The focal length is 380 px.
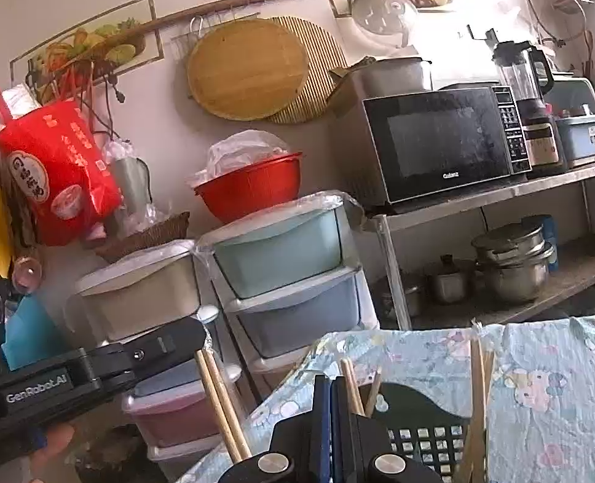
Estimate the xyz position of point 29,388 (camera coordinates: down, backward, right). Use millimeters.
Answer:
(45, -99, -94)

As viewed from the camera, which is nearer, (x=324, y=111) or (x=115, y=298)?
(x=115, y=298)

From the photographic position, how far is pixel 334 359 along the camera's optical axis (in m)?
0.678

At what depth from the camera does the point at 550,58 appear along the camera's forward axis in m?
1.084

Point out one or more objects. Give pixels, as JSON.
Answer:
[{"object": "black plastic mesh utensil basket", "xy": [425, 435]}]

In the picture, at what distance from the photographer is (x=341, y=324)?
0.886 meters

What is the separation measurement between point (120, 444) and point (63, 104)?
107.9cm

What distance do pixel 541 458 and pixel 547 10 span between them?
1864mm

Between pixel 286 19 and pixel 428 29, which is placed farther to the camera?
pixel 428 29

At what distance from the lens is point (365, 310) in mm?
917

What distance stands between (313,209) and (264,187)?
5.09 inches

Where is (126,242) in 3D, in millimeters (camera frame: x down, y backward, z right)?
(-8, -846, -412)

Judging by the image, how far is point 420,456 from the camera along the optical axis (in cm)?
27.0

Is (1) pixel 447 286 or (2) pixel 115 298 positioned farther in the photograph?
(1) pixel 447 286

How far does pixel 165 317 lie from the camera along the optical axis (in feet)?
2.784

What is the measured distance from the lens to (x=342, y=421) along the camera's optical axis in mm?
90

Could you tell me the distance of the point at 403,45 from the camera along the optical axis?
1.132 metres

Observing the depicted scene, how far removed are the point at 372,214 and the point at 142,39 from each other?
954 mm
